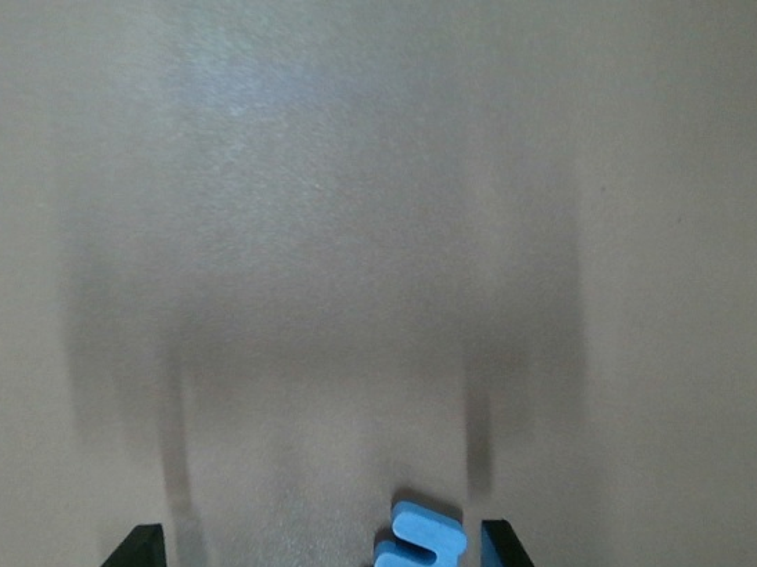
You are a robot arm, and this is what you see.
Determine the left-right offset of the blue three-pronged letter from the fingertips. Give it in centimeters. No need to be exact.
3 cm to the right
